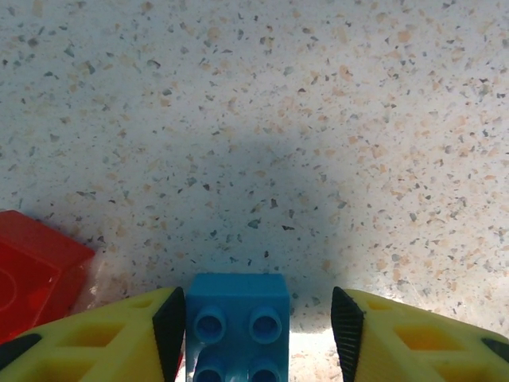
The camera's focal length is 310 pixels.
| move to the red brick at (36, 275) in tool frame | left 6.3 cm, then up 1.2 cm, then back 0.2 cm |
